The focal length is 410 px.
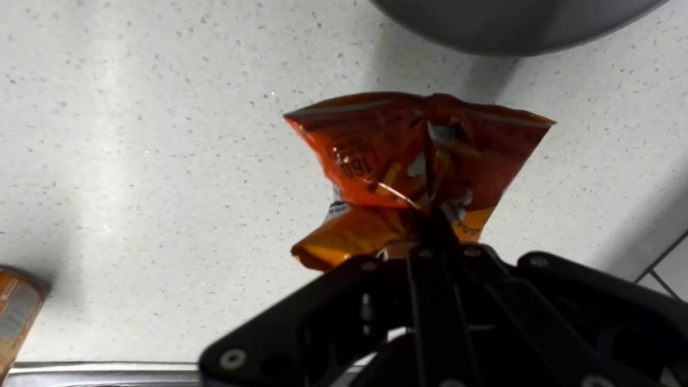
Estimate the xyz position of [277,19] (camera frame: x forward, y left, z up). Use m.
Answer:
(0.212, 0.034, 0.090)

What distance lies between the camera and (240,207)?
0.935ft

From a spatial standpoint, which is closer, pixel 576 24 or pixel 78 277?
pixel 576 24

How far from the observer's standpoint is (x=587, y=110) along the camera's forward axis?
0.891ft

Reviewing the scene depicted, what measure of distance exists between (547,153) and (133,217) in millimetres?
291

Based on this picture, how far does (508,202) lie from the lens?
0.316 m

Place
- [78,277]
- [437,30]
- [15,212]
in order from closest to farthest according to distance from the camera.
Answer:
1. [437,30]
2. [15,212]
3. [78,277]

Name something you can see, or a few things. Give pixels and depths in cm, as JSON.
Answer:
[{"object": "crumpled red-and-orange snack bag", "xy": [401, 163], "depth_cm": 15.0}, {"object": "speckled counter", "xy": [175, 163], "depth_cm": 25.7}]

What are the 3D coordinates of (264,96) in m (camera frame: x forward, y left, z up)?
(0.237, 0.046, 0.056)

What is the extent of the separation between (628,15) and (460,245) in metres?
0.190

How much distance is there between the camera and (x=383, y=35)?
22.4 centimetres

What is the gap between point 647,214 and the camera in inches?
13.71

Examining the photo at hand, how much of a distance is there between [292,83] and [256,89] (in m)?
0.020

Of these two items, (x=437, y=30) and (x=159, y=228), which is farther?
(x=159, y=228)

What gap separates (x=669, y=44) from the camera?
0.816 feet

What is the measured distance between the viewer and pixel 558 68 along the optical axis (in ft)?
0.820

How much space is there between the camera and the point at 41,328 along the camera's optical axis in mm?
336

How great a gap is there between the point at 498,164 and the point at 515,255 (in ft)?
0.768
